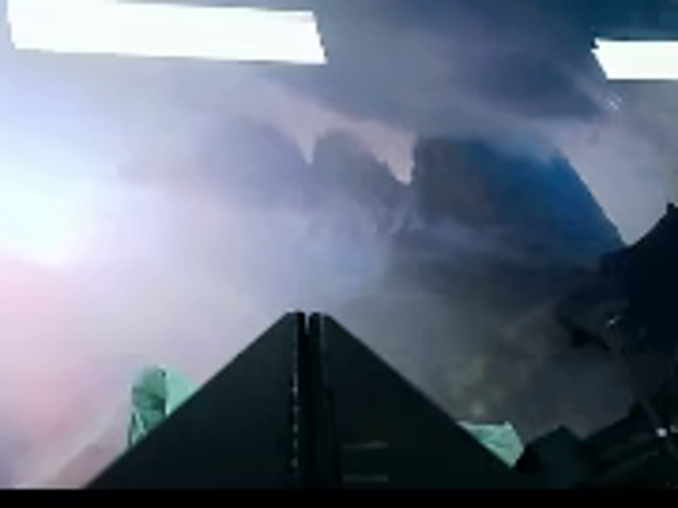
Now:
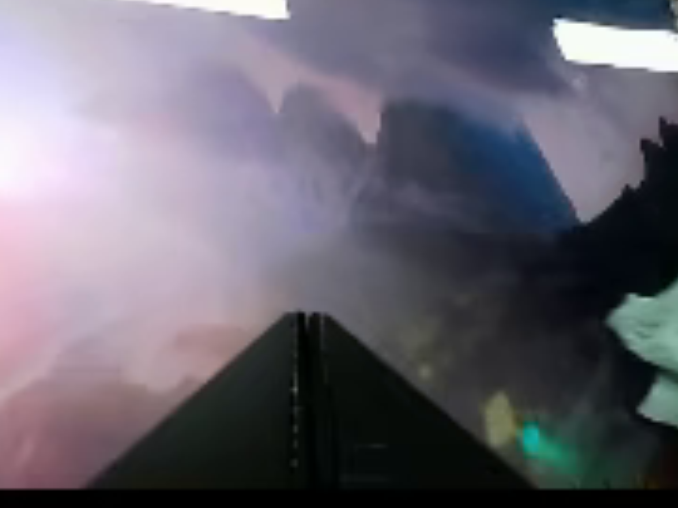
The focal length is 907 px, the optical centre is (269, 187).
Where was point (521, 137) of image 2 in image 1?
[558, 165]
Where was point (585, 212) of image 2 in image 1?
[630, 235]
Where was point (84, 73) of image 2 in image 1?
[123, 134]
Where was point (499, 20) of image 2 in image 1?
[530, 49]
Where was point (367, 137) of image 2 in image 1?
[401, 177]
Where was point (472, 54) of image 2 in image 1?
[505, 85]
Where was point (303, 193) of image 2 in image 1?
[342, 237]
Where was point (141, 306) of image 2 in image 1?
[189, 359]
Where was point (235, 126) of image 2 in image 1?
[272, 175]
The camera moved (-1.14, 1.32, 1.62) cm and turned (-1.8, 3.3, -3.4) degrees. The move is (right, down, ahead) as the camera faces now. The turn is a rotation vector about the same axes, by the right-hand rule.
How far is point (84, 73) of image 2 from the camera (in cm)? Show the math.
Match in image 1: (123, 134)
Lens distortion: small
Without the rotation = (123, 134) rotated by (1.8, -3.3, 3.4) degrees = (73, 94)
Disparity in y = 94 - 73 = 21 px
Pixels from centre = 94 - 187 = -93 px
Depth = (focal length * move down - pixels from centre * move ahead) / disparity = (907 * 1.32 - (-93) * 1.62) / 21 = (1197.24 - (-150.66)) / 21 = 1347.9 / 21 = 64.2 cm
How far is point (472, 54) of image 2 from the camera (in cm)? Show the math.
Match in image 1: (505, 85)
Lens distortion: small
Without the rotation = (505, 85) rotated by (1.8, -3.3, 3.4) degrees = (457, 70)
Disparity in y = 70 - 54 = 16 px
Pixels from centre = 70 - 187 = -117 px
Depth = (focal length * move down - pixels from centre * move ahead) / disparity = (907 * 1.32 - (-117) * 1.62) / 16 = (1197.24 - (-189.54)) / 16 = 1386.78 / 16 = 86.7 cm
